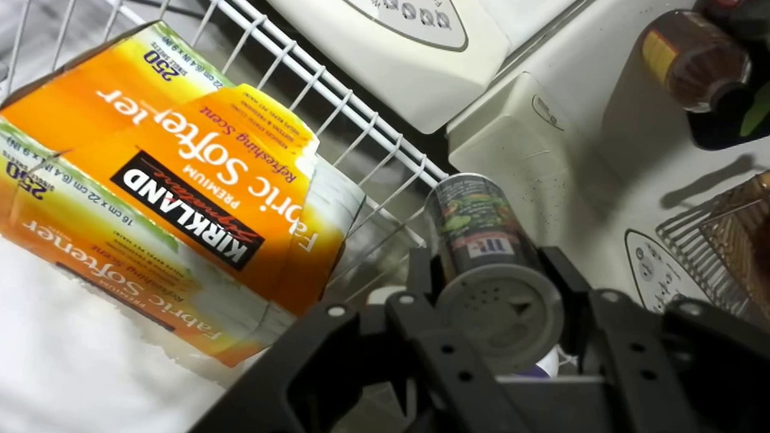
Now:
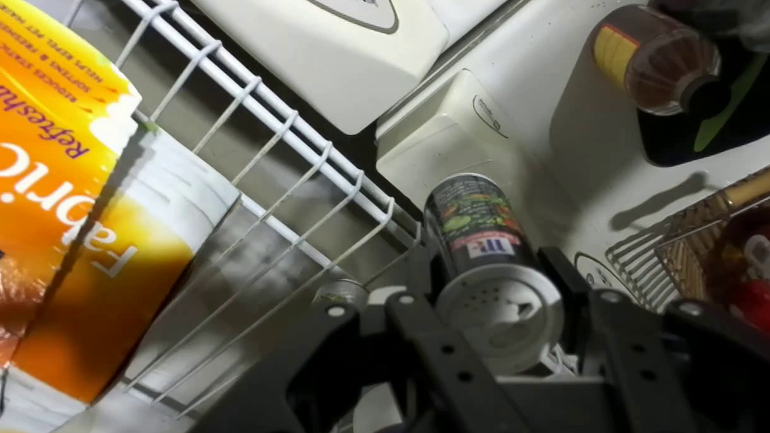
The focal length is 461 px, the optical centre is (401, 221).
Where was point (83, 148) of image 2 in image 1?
[293, 176]
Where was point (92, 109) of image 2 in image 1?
[295, 151]
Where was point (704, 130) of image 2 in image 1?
[748, 118]
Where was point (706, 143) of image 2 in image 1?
[752, 129]
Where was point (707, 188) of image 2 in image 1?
[755, 168]
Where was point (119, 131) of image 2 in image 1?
[309, 163]
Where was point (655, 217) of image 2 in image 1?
[705, 196]
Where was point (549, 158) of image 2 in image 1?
[602, 145]
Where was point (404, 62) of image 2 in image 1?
[472, 74]
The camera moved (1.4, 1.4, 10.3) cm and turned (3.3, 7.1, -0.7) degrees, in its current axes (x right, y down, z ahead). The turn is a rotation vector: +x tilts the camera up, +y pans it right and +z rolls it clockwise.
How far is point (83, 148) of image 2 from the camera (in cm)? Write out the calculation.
Same point in image 1: (293, 176)
Lens distortion: small
Corrected for the turn = (293, 176) rotated by (-3.3, -7.1, 0.7) degrees = (232, 200)
Disparity in x = 232 − 83 = 149 px
Pixels from centre = 232 − 401 = -169 px
Depth = (focal length × move right − pixels from centre × move ahead) ÷ disparity = (461 × 1.4 − (-169) × 10.3) ÷ 149 = (645.4 − (-1740.7)) ÷ 149 = 2386.1 ÷ 149 = 16.0 cm
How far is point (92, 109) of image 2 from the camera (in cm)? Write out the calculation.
Same point in image 1: (295, 151)
Lens distortion: small
Corrected for the turn = (295, 151) rotated by (-3.3, -7.1, 0.7) degrees = (235, 174)
Disparity in x = 235 − 92 = 143 px
Pixels from centre = 235 − 401 = -166 px
Depth = (focal length × move right − pixels from centre × move ahead) ÷ disparity = (461 × 1.4 − (-166) × 10.3) ÷ 143 = (645.4 − (-1709.8)) ÷ 143 = 2355.2 ÷ 143 = 16.5 cm
